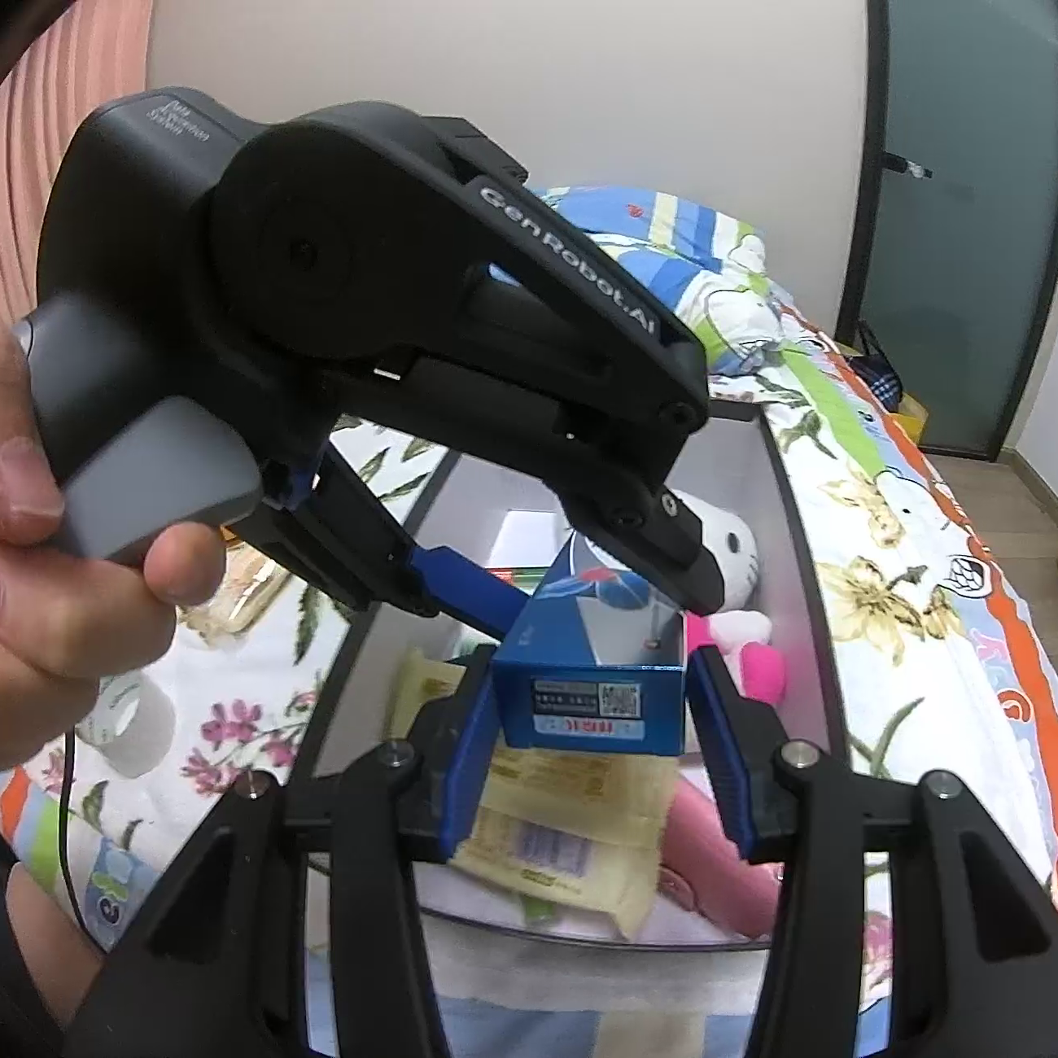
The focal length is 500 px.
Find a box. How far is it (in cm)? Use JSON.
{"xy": [588, 670], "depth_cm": 10.3}
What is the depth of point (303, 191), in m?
0.046
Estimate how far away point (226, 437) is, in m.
0.071
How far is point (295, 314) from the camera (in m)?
0.062
